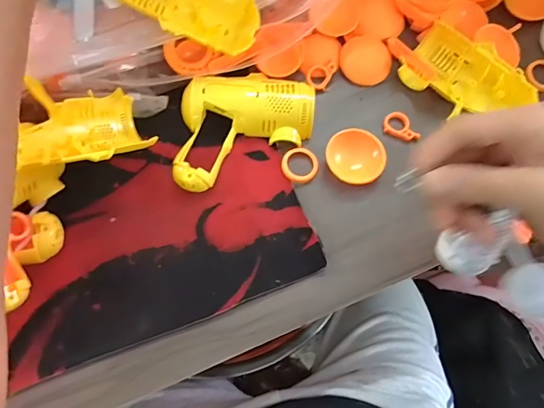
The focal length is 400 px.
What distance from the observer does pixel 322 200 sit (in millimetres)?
383

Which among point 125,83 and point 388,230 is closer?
point 388,230

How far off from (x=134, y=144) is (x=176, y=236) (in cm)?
9.7

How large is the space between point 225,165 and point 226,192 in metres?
0.027

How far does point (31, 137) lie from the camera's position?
343 mm

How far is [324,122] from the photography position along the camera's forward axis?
420 mm

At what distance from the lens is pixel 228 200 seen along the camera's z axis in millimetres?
386

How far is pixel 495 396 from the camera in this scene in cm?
53.7

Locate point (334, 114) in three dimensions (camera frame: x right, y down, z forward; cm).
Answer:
(6.5, -9.3, 42.3)

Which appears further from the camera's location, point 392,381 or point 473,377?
point 473,377

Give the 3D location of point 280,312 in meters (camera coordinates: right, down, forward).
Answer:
(0.007, 0.097, 0.361)

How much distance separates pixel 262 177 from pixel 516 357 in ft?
1.371

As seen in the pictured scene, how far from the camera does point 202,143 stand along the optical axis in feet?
1.308

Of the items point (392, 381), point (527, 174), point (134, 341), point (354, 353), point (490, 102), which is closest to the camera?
point (527, 174)

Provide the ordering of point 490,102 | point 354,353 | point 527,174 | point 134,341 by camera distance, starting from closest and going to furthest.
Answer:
point 527,174
point 134,341
point 490,102
point 354,353

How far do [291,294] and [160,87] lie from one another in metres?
0.253

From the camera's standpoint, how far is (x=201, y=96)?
1.278 feet

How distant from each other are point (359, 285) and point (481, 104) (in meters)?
0.227

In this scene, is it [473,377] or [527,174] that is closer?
[527,174]

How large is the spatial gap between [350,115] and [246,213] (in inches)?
6.00

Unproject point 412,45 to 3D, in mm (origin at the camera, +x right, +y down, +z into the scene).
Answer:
(154, -173, 441)

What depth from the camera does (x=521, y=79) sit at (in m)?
0.390

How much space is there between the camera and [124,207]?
0.386 m
